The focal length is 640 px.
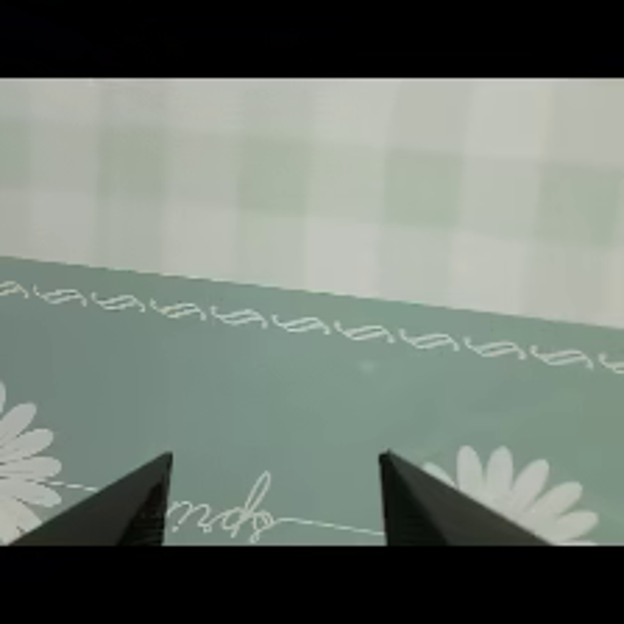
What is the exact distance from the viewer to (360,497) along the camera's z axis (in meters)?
0.370

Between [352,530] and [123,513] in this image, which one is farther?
[352,530]

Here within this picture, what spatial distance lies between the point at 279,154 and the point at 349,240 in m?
0.060

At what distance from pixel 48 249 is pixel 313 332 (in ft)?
0.522

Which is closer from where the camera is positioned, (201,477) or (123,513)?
(123,513)

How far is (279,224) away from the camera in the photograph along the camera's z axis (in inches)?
13.82

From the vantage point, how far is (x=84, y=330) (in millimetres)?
373

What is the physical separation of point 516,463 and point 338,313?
130mm

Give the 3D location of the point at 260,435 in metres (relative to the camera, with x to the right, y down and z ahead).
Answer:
(-0.006, 0.052, 0.371)

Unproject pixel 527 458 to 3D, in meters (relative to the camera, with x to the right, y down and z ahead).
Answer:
(0.143, 0.062, 0.356)

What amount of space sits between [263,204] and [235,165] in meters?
0.026

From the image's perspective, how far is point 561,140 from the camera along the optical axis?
1.077 feet

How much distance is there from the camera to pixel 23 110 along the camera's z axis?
0.355m

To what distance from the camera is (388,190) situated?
0.342 metres

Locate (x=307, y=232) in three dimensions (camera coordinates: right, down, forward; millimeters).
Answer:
(20, -63, 350)

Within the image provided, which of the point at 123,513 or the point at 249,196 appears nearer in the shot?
the point at 123,513

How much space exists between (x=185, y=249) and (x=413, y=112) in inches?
5.59

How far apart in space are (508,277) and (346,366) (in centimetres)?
9.9

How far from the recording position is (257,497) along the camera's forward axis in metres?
0.377

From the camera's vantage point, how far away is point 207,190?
35.2 centimetres

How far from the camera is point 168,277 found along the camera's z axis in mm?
363
